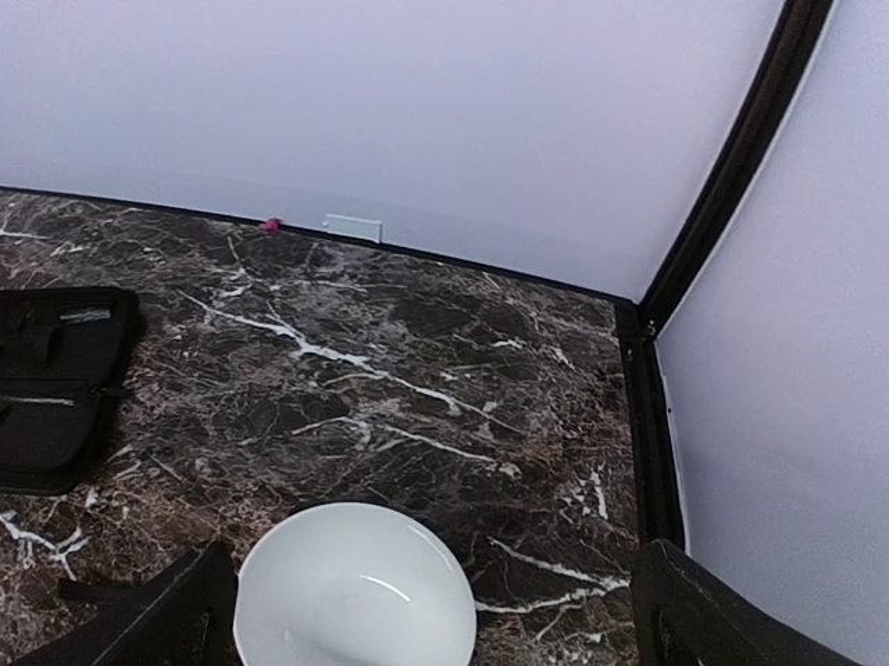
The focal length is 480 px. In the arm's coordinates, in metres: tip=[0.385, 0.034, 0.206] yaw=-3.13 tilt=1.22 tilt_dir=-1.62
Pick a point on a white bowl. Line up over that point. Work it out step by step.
White bowl: at (354, 590)
Spot straight below the gripper: (382, 651)
Error right in the image: about -0.018 m
Error up in the image: about 0.034 m
Image right, in the arm's axes = (cos(yaw), sin(yaw)) = (cos(-3.13), sin(-3.13)) = (-1.000, -0.012)
Image up, in the arm's axes = (-sin(yaw), cos(yaw)) = (0.012, -1.000)
Move = error right * image right + error up * image up = -0.018 * (-1.000, -0.012) + 0.034 * (0.012, -1.000) = (0.018, -0.034) m
Goal = tip + move = (0.385, 0.034) + (0.018, -0.034) = (0.403, 0.000) m
Distance to move = sqrt(0.018^2 + (-0.034)^2) = 0.038 m
Lined up already (within 0.02 m)? 0.038 >= 0.02, so no
